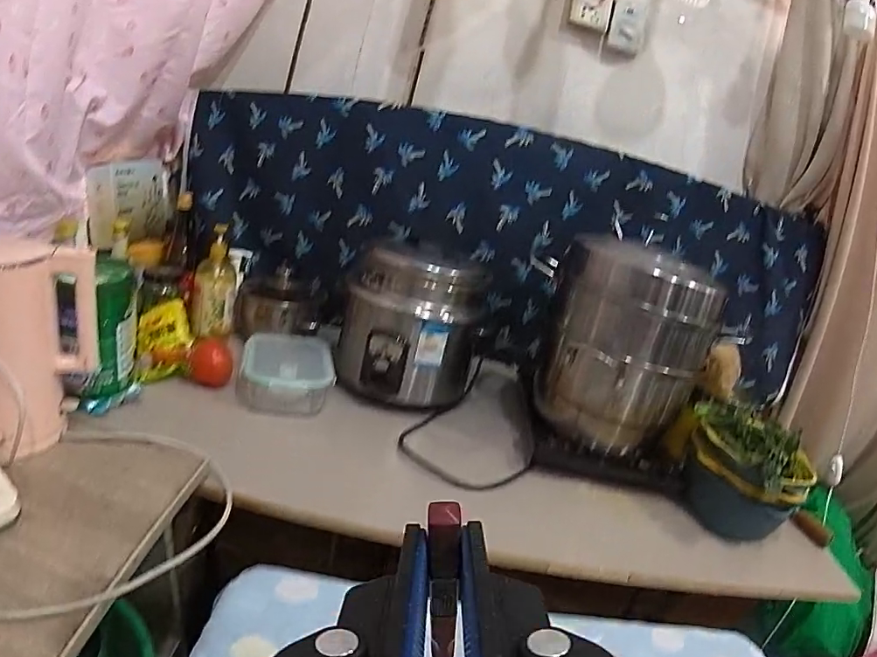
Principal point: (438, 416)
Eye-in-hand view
<question>What is the 3D position of the rice cooker relative to the camera, given as x, y, z in cm with axes x right, y down, z forward?</question>
<answer>(-4.9, -11.5, 84.9)</answer>
<question>Locate the pink kettle in 3D relative to the camera. Output x, y, z in cm, where the axes are x right, y down, z forward.</question>
<answer>(-47.5, -5.8, 48.6)</answer>
